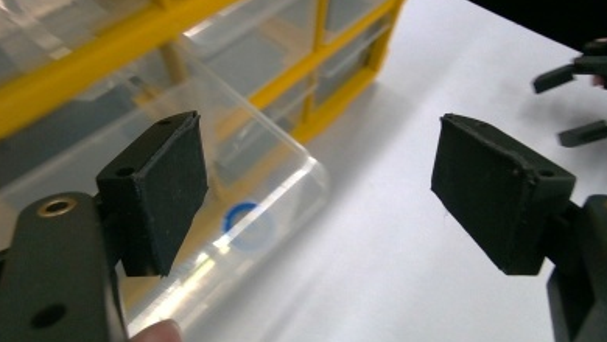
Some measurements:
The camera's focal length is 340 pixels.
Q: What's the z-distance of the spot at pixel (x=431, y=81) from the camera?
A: The depth is 44.4 centimeters.
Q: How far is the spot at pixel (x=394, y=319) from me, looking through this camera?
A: The camera is 28.9 centimeters from the spot at pixel (x=394, y=319).
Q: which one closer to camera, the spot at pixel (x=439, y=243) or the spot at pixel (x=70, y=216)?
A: The spot at pixel (x=70, y=216) is closer.
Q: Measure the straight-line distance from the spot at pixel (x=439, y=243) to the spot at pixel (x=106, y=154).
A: Looks like 29.1 centimeters.
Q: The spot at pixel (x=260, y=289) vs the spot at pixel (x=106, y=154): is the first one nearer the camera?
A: No.
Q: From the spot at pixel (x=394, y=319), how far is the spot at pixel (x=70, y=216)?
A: Estimated: 27.9 centimeters.
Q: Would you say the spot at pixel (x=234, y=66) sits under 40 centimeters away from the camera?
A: Yes.
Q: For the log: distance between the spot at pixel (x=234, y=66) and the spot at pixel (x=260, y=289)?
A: 18.8 centimeters or so.
